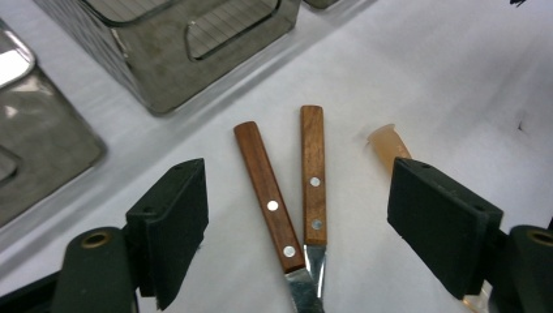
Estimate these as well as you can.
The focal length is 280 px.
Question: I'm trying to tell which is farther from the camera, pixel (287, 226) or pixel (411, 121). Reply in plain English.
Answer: Pixel (411, 121) is deeper.

